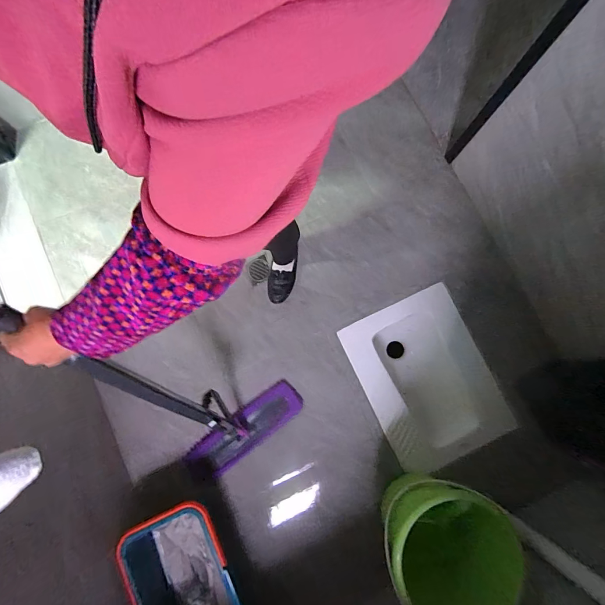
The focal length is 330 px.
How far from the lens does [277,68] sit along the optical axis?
10.1 centimetres

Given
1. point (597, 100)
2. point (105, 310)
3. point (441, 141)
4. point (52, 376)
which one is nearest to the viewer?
point (105, 310)

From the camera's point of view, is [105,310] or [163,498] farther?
[163,498]

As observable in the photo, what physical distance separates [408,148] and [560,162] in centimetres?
57.9

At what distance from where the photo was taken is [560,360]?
1.16 metres

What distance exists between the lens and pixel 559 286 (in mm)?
1082

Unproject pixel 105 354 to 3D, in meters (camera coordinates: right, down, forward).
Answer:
(-0.262, 0.069, 0.438)

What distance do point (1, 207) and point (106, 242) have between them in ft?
1.38

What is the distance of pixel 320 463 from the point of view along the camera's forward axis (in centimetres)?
111.4

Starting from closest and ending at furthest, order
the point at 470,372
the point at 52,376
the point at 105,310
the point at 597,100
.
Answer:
the point at 105,310
the point at 597,100
the point at 52,376
the point at 470,372

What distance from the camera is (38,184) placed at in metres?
1.29

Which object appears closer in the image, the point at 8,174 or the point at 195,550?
the point at 195,550

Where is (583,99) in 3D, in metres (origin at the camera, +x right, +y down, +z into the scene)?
(0.690, -0.499, 0.810)

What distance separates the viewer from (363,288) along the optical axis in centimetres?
126.0

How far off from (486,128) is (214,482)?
1.46 metres

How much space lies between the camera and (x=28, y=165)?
1294mm

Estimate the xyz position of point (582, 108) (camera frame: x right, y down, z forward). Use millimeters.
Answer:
(690, -479, 813)

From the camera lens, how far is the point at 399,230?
4.254ft

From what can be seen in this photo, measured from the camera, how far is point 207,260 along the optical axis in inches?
11.43

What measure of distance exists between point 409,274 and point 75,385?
1.22m

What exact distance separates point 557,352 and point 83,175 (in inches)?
74.79

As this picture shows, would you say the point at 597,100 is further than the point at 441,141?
No

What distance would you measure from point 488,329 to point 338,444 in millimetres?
687
